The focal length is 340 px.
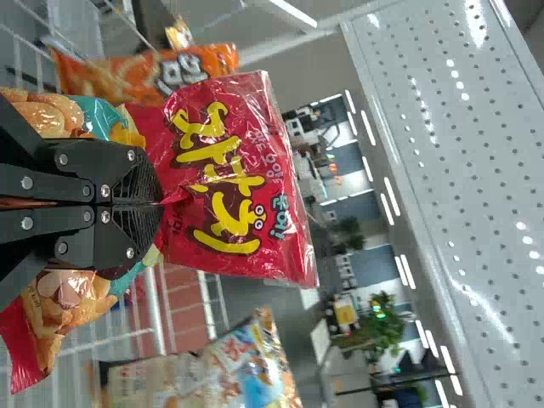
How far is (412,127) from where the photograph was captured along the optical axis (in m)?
0.379

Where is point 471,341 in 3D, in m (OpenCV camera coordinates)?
(0.189, 0.135, 0.322)

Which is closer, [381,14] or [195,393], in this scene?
[195,393]

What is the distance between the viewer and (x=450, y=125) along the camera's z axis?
1.213ft

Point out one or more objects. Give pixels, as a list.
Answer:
- red bag (239, 178)

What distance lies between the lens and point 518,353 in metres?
0.311

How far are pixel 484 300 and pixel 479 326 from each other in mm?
26

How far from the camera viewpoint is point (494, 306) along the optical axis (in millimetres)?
324

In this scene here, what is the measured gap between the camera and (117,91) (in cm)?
39.1

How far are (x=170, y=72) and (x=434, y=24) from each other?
1.063ft

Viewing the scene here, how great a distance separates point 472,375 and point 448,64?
13.07 inches

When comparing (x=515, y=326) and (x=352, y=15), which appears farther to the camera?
(x=352, y=15)

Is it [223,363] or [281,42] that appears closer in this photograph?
[223,363]

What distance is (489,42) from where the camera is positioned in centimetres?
37.7

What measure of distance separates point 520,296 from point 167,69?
45.7 centimetres

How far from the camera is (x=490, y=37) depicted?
378mm

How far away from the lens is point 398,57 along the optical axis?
0.399m

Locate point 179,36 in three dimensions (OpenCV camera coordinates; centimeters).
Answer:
(-35.6, -61.7, 123.3)
